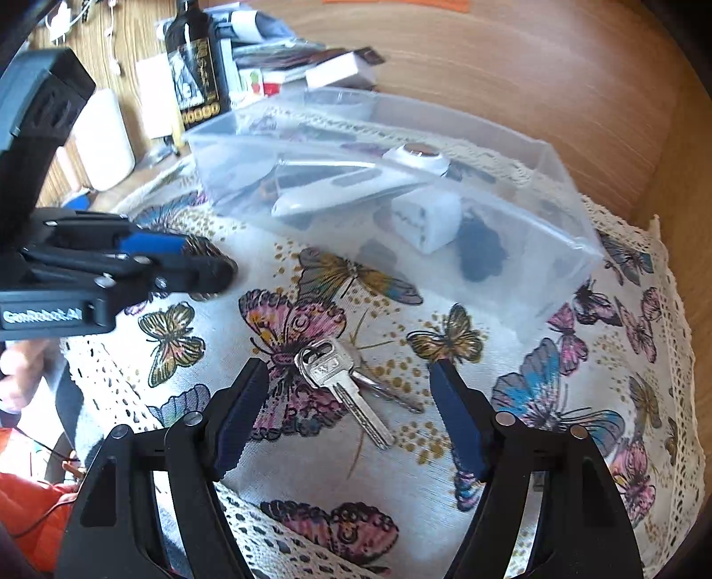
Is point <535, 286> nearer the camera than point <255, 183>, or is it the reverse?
point <535, 286>

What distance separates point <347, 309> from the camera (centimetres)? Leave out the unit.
14.9

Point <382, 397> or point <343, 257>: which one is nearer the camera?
point <382, 397>

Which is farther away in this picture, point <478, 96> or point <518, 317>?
point <478, 96>

